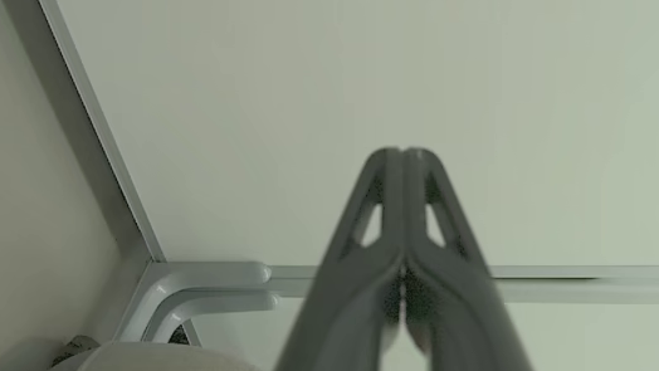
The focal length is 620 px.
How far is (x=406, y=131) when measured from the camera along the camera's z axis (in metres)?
0.71

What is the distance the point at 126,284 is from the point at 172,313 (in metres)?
0.08

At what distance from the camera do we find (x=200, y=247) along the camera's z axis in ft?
2.96

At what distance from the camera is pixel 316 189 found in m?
0.79

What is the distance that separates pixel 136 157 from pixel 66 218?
10.8 centimetres

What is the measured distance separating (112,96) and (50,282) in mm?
228

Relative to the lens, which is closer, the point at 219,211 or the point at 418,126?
the point at 418,126

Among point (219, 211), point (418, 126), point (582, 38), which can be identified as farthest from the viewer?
point (219, 211)

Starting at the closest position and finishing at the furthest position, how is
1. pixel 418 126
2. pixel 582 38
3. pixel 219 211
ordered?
1. pixel 582 38
2. pixel 418 126
3. pixel 219 211

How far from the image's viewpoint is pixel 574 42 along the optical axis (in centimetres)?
60.1

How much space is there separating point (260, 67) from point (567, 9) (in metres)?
0.33

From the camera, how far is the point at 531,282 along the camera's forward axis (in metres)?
0.84

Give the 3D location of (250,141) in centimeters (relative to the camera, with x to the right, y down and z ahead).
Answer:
(-9.3, -5.4, 75.9)

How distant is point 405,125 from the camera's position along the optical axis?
27.78 inches

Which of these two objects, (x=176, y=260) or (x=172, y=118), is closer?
(x=172, y=118)

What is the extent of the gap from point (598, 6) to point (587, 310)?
0.46 metres

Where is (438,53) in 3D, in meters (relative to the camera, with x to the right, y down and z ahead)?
(0.115, -0.139, 0.638)

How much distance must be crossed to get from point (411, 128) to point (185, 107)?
267 mm

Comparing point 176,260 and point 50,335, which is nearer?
point 50,335

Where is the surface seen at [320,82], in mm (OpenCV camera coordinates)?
(-9, -115, 686)

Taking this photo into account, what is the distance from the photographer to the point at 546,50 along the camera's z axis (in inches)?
24.13

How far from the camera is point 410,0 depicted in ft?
1.98

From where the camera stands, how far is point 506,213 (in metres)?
0.77
